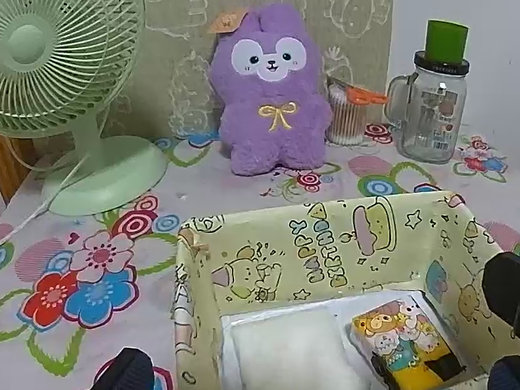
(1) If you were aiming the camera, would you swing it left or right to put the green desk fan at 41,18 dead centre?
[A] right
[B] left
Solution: [B]
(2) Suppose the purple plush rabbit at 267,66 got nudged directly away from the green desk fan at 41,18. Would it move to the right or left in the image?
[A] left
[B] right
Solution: [B]
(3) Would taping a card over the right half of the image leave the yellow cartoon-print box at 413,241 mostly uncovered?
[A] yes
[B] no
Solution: [B]
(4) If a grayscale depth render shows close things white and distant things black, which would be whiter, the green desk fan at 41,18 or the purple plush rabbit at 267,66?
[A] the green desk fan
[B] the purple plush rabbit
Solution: [A]
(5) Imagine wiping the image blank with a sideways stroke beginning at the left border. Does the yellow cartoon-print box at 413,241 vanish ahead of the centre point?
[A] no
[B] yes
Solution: [A]
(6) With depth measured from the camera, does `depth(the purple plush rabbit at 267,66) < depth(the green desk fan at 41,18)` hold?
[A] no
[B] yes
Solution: [A]
